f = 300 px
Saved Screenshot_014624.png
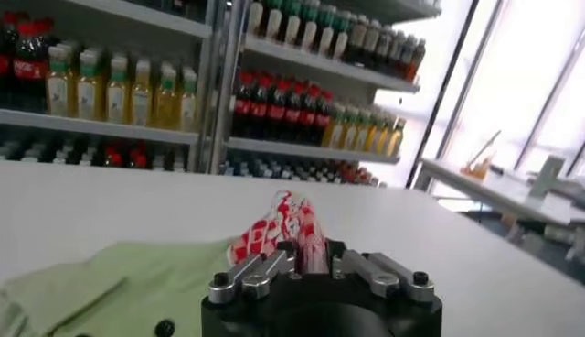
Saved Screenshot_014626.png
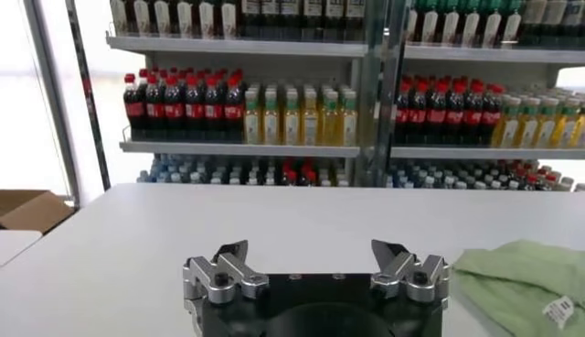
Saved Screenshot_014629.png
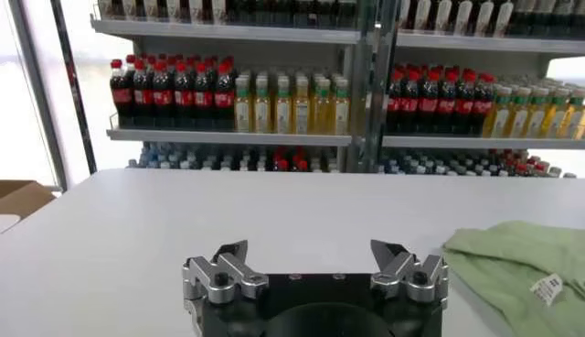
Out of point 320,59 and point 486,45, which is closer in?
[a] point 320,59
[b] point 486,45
b
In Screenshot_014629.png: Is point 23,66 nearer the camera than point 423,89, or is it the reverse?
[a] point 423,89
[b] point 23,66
a
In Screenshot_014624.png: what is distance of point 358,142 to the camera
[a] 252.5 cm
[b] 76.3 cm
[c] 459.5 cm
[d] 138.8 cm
d
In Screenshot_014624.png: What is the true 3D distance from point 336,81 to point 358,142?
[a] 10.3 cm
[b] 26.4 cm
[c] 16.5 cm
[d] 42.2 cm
d
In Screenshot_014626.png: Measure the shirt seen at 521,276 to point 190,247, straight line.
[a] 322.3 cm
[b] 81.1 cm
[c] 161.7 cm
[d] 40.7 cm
d
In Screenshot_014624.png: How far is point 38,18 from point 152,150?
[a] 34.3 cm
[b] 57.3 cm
b
